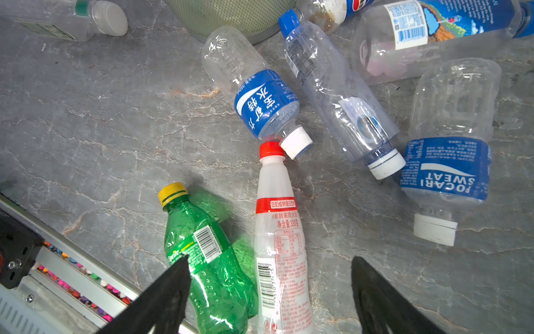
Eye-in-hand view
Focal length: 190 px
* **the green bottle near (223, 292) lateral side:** Left
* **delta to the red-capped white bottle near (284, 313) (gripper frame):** 1.4 centimeters to the right, 9.8 centimeters down and 2.8 centimeters forward
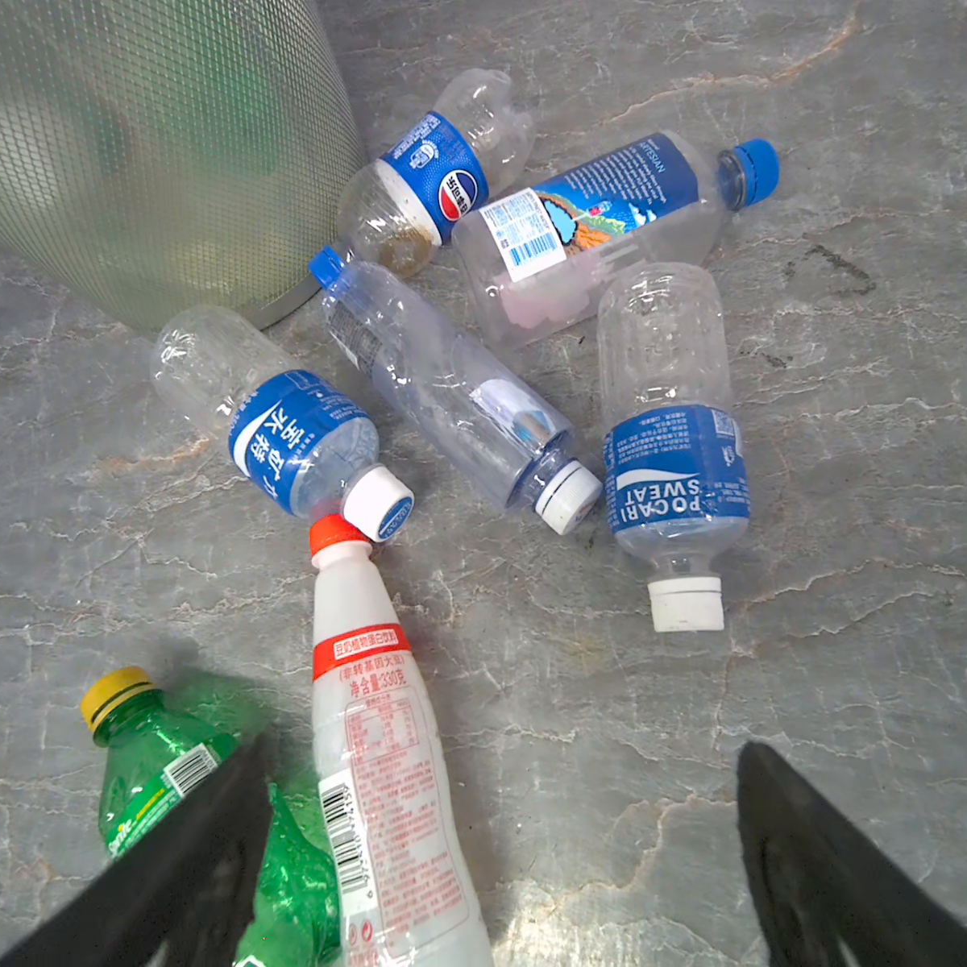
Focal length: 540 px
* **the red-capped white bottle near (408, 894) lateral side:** Left
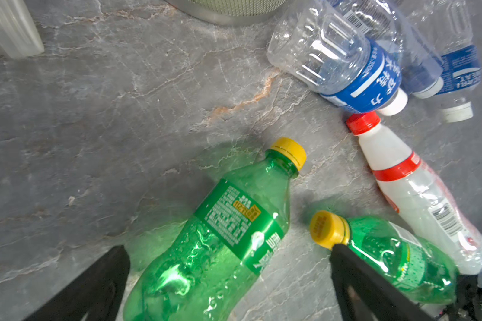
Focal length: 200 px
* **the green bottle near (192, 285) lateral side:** Left
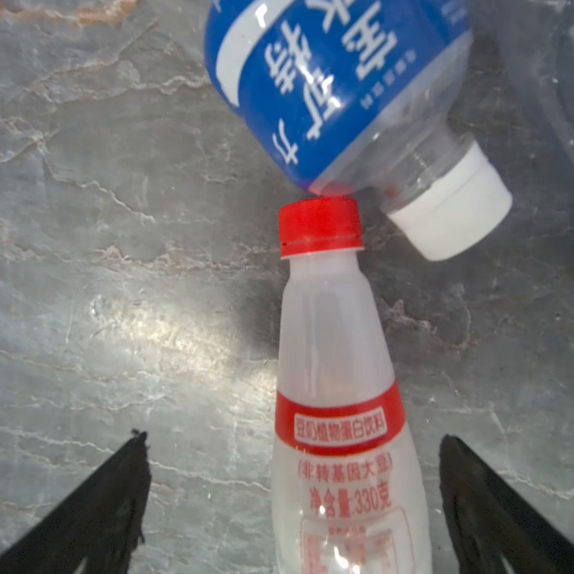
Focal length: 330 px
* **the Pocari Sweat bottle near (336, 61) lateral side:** Right
